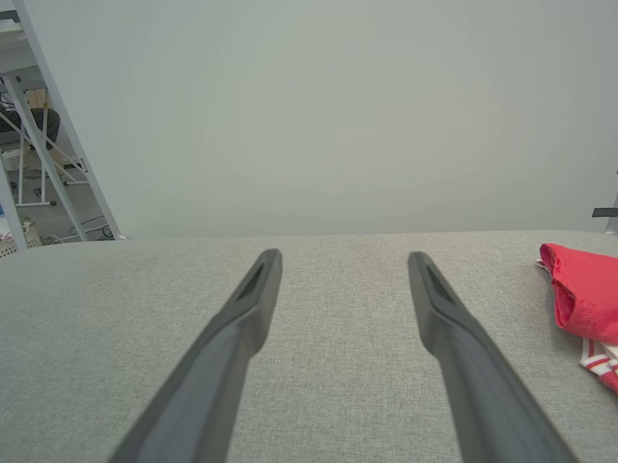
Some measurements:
> Tell me the distance between point (44,192) and point (494,245).
A) 1.4 m
B) 2.8 m
C) 5.4 m
B
> Next: point (11,78) or point (600,177), which is closer to the camera?
A) point (11,78)
B) point (600,177)
B
> Q: distance between point (11,78) and point (77,183)?
A) 3.3 m
B) 14.8 m
C) 7.0 m
D) 1.6 m
D
> How much is the distance from point (5,110) to point (600,177)?
A) 3.2 m
B) 1.5 m
A
> How much distance separates the camera from point (93,325)? No need to be exact.
0.3 m
